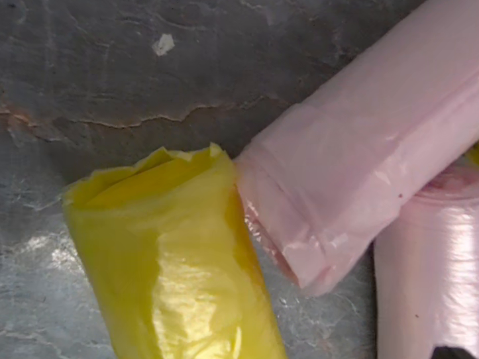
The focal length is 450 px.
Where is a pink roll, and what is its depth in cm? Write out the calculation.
Pixel: (352, 151)
Endpoints: (359, 56), (457, 158)
Span in the image = sqrt((457 - 359)^2 + (158 - 56)^2) = 141 px
Actual span: about 4.5 cm
Distance from the camera = focal length * actual span / span in the image = 450 * 4.5 / 141 = 14.4 cm
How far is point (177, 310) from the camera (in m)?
0.124
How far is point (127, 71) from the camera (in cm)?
15.6
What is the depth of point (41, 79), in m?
0.148
